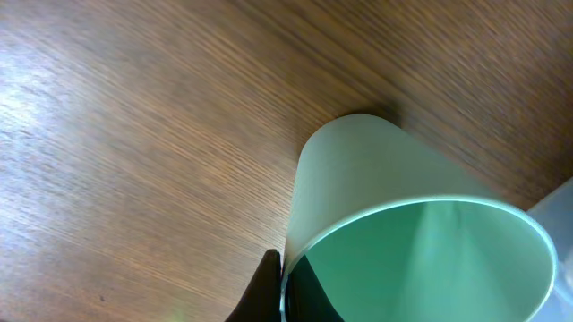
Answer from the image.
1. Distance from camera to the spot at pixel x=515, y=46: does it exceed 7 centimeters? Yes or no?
yes
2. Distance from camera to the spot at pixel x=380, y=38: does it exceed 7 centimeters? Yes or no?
yes
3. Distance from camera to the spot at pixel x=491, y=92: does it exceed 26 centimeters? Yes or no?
no
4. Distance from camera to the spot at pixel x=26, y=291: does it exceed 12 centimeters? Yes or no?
yes
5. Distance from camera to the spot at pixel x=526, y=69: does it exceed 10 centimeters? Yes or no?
yes
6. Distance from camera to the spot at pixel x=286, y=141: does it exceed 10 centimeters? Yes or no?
yes
